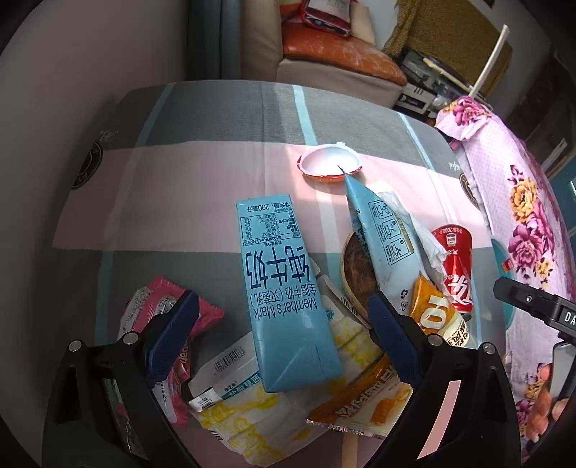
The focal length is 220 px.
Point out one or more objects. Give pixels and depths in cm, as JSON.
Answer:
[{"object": "table", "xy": [215, 172], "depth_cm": 21.2}]

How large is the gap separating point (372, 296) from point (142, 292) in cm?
15.5

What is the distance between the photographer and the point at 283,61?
70.3 cm

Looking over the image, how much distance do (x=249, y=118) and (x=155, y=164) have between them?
0.129m

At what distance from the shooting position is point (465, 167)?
53.0cm

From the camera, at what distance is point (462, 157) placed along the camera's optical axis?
1.759 ft

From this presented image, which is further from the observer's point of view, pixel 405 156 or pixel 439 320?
pixel 405 156

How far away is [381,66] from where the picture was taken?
72.6cm

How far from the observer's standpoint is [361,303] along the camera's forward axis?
0.143 metres

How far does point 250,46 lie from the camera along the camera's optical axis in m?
0.607

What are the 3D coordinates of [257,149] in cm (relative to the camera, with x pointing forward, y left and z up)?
(23.3, 2.7, 9.4)

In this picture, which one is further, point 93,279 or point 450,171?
point 450,171

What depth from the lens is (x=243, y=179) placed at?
213 millimetres

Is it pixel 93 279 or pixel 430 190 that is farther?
pixel 430 190

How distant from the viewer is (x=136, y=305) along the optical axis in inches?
5.04

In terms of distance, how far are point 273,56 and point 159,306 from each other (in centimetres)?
93.0

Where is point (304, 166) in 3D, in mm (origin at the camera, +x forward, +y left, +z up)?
(211, -22, 67)

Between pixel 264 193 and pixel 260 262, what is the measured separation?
10.7 cm
